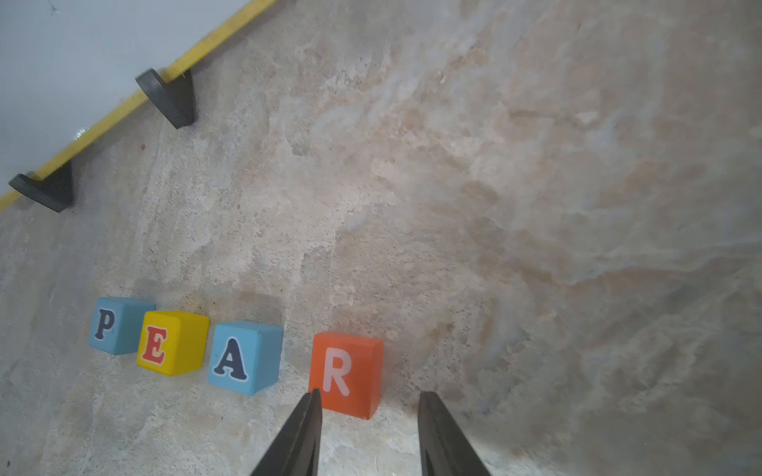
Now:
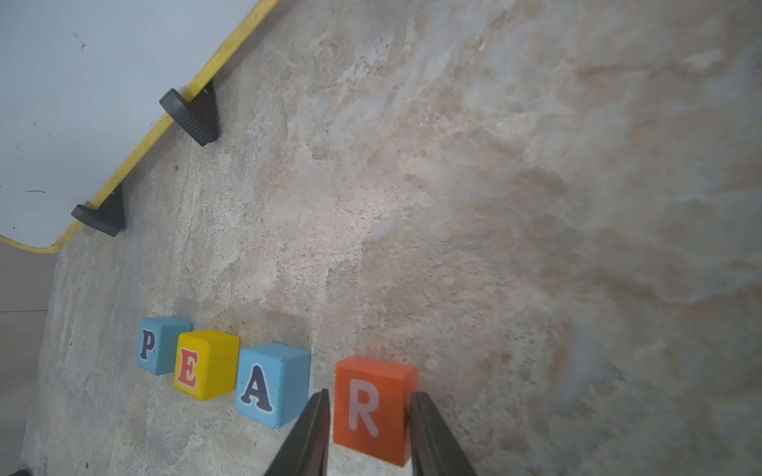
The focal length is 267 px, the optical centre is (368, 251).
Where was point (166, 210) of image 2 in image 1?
[128, 189]
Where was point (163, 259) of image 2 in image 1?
[122, 240]
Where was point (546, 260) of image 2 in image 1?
[482, 251]
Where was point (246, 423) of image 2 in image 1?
[213, 399]
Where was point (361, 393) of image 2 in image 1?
[335, 359]
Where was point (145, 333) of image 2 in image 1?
[103, 312]
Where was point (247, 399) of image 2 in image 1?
[220, 370]
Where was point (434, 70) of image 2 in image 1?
[405, 92]
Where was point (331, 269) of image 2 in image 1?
[306, 254]
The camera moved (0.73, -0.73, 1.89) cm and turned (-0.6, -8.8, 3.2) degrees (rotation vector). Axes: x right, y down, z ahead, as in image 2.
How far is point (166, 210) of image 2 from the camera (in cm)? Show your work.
Same point in image 1: (128, 189)
Lens distortion: small
Corrected for the turn = (128, 189) rotated by (0.6, 8.8, -3.2) degrees = (191, 204)
Shift in x = 191 - 166 = 25 px
Pixels from centre = 191 - 368 = -177 px
Depth = (focal length · move right - pixels from centre · move ahead) / shift = (267 · 0.73 - (-177) · 1.89) / 25 = (194.91 - (-334.53)) / 25 = 529.44 / 25 = 21.2 cm
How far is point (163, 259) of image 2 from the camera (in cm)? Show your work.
Same point in image 1: (122, 240)
Lens distortion: small
Corrected for the turn = (122, 240) rotated by (0.6, 8.8, -3.2) degrees = (189, 250)
Shift in x = 189 - 163 = 26 px
Pixels from centre = 189 - 368 = -179 px
Depth = (focal length · move right - pixels from centre · move ahead) / shift = (267 · 0.73 - (-179) · 1.89) / 26 = (194.91 - (-338.31)) / 26 = 533.22 / 26 = 20.5 cm
